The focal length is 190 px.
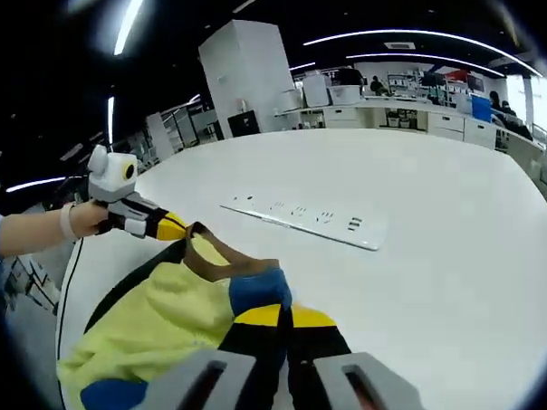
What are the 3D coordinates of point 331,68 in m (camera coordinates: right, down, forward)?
(1.611, -4.023, 4.343)

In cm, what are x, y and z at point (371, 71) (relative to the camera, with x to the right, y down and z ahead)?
(302.6, -428.7, 436.8)

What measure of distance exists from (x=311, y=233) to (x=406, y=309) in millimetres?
143

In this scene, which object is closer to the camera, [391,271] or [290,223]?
[391,271]

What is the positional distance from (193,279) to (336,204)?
21.6cm

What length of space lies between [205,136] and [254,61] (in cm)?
295.5

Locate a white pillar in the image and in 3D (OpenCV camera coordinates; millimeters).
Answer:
[245, 74], at (-384, -1745, 2102)

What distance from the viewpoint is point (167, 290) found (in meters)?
0.163

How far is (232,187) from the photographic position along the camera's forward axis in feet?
1.418

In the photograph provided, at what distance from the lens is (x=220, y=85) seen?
2413mm

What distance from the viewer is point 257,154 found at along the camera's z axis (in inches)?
24.95

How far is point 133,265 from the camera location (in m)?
0.267

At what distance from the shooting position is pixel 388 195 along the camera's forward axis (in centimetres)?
25.6

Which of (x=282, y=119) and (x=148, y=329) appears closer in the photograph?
(x=148, y=329)

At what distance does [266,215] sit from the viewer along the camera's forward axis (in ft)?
0.960

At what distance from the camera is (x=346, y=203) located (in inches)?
10.53

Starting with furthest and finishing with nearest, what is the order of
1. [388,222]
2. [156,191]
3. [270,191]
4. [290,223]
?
[156,191]
[270,191]
[290,223]
[388,222]

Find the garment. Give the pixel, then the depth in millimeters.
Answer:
[162, 309], 150 millimeters

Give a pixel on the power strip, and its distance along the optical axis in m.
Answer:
(303, 222), 0.256 m

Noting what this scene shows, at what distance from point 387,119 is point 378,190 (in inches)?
167.72
